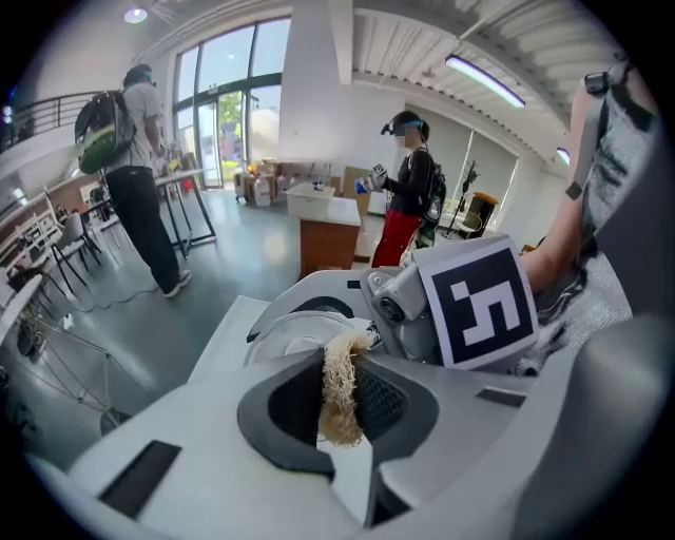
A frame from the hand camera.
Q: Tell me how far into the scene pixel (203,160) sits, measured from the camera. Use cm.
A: 310.1 cm.
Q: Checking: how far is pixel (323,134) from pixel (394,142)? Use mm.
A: 1458 mm.
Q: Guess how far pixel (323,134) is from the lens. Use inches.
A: 104.1 in.
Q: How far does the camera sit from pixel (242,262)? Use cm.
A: 133.1 cm.
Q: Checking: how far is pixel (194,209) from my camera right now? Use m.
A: 2.237 m.
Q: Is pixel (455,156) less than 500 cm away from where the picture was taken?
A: Yep.
